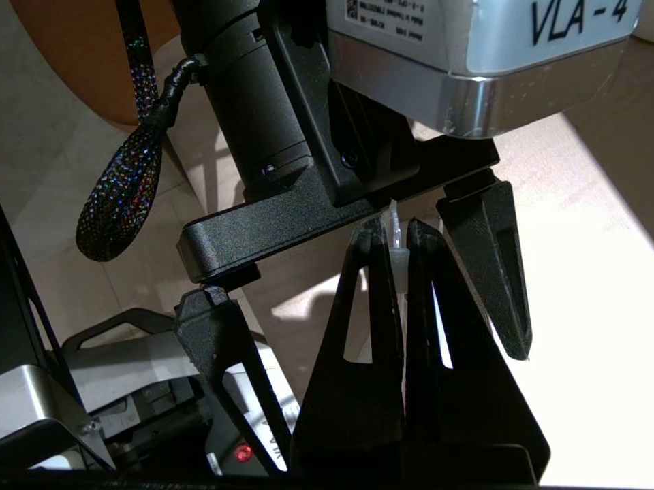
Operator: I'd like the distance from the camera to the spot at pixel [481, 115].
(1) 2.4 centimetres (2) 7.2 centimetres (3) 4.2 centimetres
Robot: 2
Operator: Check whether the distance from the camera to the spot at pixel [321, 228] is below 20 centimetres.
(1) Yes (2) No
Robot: 1
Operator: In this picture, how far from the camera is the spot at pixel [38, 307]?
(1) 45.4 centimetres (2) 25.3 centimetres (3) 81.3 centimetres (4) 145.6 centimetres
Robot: 1
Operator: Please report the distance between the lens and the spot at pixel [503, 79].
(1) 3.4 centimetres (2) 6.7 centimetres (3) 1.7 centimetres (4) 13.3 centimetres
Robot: 2
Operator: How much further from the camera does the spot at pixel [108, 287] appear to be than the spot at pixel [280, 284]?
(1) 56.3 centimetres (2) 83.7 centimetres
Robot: 2
